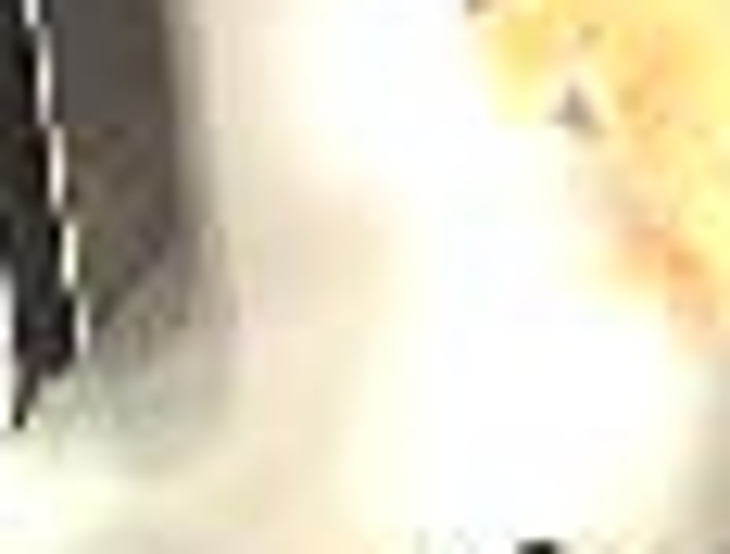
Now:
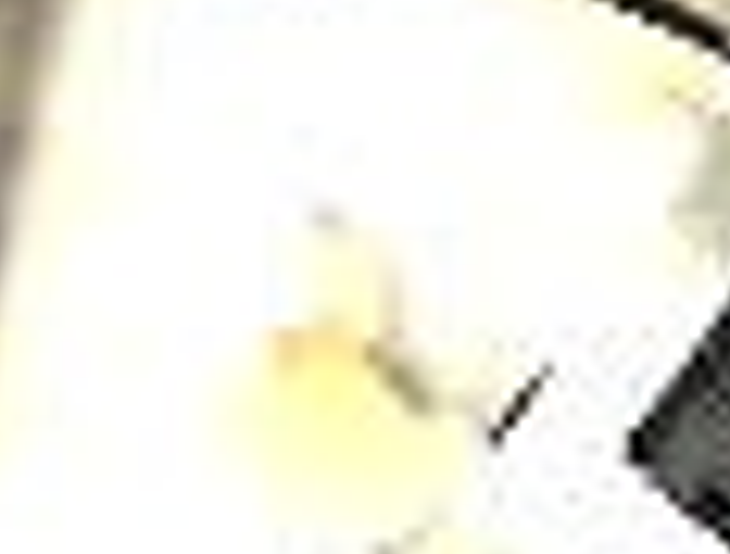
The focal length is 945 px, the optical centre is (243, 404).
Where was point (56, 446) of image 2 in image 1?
[320, 221]
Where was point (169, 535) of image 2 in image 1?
[501, 264]
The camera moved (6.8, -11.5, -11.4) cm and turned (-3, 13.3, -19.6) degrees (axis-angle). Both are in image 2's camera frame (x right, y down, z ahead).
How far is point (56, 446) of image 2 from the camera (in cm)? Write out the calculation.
Same point in image 1: (320, 221)
Lens distortion: small
Corrected for the turn = (320, 221) rotated by (3, -13.3, 19.6) degrees = (170, 169)
Shift in y = 169 - 446 = -277 px
Pixels from centre = 169 - 404 = -235 px
Depth = (focal length * move down - pixels from centre * move ahead) / shift = (945 * (-11.5) - (-235) * (-11.4)) / (-277) = (-10867.5 - 2679) / (-277) = -13546.5 / (-277) = 48.9 cm
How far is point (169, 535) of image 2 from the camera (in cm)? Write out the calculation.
Same point in image 1: (501, 264)
Lens distortion: small
Corrected for the turn = (501, 264) rotated by (3, -13.3, 19.6) degrees = (319, 276)
Shift in y = 276 - 535 = -259 px
Pixels from centre = 276 - 404 = -128 px
Depth = (focal length * move down - pixels from centre * move ahead) / shift = (945 * (-11.5) - (-128) * (-11.4)) / (-259) = (-10867.5 - 1459.2) / (-259) = -12326.7 / (-259) = 47.6 cm
